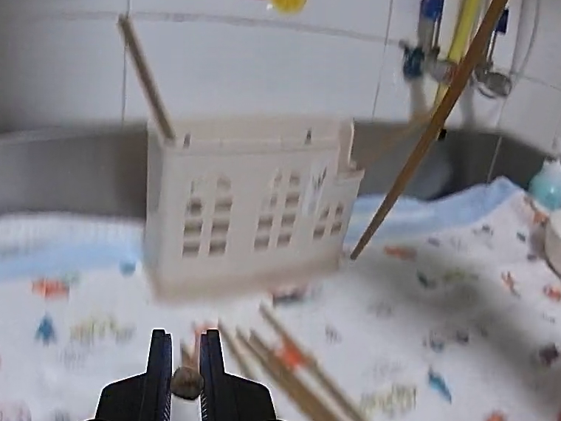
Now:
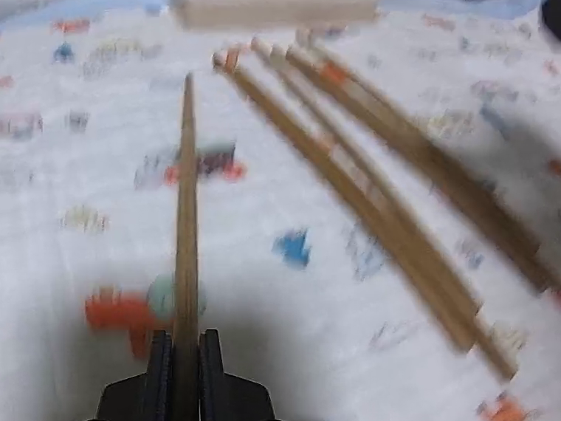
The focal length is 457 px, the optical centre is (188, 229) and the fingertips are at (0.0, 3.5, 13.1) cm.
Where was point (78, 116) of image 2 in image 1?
[62, 415]
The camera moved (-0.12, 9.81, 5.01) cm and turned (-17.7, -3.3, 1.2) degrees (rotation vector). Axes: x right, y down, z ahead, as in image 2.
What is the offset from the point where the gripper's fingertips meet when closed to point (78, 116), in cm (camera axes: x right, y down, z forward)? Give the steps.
In image 1: (62, 415)
Lens distortion: too large to triangulate
Depth by eye ≈ 24.8 cm
Right of the camera ≈ -6.2 cm
Down from the camera ≈ -6.4 cm
From the fingertips = (right, down, depth) − fingertips = (-6.2, -6.4, 24.8) − (0.0, 3.5, 13.1) = (-6.2, -9.9, 11.7) cm
Is that point where the fingertips would close? no
